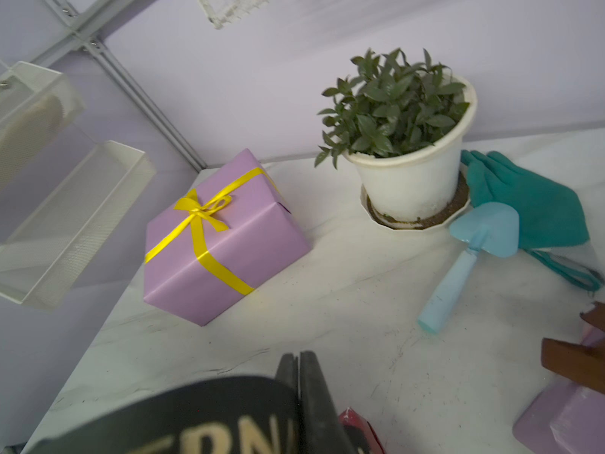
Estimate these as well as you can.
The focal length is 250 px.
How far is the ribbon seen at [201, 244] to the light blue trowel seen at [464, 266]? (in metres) Close to 0.348 metres.
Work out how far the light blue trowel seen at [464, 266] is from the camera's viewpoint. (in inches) Roughly 12.4 inches from the viewpoint.
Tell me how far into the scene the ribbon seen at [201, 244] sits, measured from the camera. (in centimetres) 36.8 centimetres from the camera.
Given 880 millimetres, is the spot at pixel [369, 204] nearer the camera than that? Yes.
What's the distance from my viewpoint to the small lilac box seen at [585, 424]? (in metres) Depth: 0.180 metres.
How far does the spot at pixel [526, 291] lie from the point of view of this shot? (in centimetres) Depth: 30.0 centimetres.
